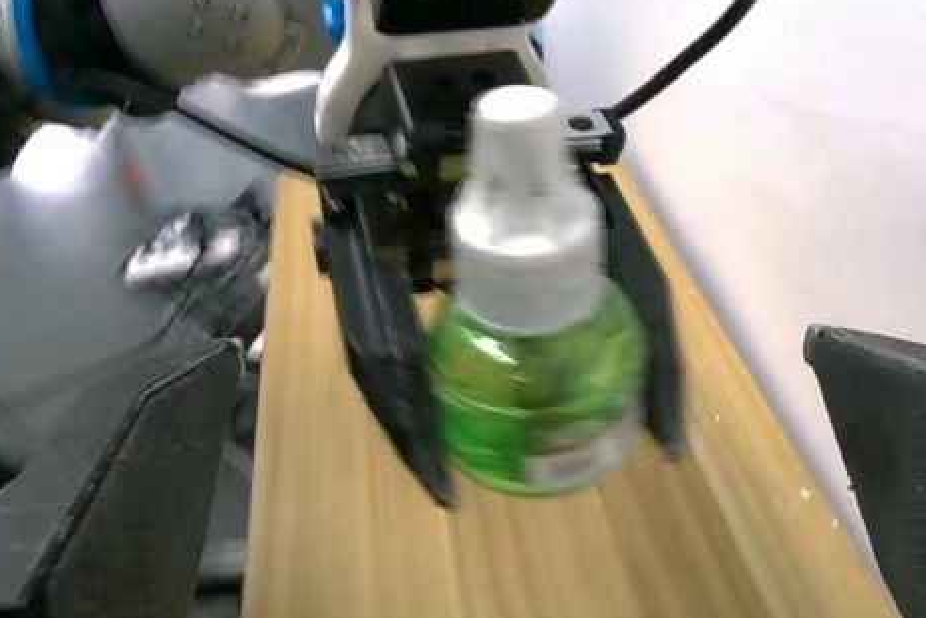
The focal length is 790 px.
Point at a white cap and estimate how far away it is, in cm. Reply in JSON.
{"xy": [526, 222], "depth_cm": 13.5}
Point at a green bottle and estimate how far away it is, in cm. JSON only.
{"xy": [538, 359], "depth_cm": 14.8}
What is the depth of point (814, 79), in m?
0.373
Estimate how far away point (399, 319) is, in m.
0.168
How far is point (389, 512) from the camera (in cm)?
39.7
